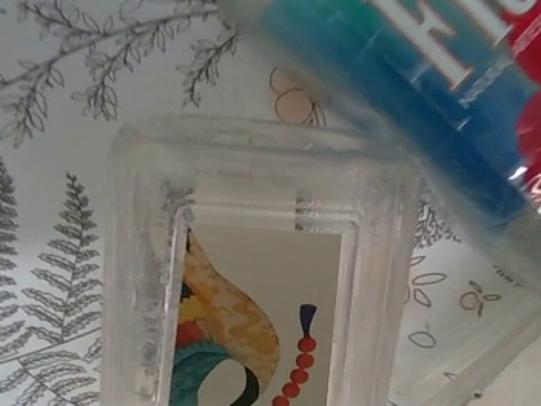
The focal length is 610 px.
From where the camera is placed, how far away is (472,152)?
0.381 ft

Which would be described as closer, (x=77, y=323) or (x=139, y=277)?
(x=139, y=277)

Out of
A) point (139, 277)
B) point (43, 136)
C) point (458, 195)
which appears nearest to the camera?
point (139, 277)

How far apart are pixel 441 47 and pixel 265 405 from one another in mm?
71

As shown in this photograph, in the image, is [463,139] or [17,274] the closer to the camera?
[463,139]

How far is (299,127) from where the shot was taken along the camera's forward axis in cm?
16.6

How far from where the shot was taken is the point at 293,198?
0.103m

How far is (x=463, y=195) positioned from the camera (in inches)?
4.90

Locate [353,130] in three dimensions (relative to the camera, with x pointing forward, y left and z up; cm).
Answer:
(16.8, -2.3, 2.0)

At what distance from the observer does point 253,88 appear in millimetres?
164

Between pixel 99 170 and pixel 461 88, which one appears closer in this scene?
pixel 461 88

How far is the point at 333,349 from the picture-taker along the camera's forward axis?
106 mm

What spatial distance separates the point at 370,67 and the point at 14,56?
0.309ft

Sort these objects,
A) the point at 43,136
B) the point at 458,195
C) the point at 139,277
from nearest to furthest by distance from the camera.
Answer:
the point at 139,277
the point at 458,195
the point at 43,136

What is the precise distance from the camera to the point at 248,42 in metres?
0.162

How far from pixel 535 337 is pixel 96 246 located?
0.414ft

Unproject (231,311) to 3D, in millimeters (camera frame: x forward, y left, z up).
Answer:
(103, 7, -19)

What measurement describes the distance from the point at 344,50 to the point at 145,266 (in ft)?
0.174

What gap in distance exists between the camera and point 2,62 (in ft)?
0.511

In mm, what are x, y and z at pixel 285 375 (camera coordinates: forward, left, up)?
(106, -3, -31)

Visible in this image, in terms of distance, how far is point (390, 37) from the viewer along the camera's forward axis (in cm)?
10.9

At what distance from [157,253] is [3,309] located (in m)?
0.083
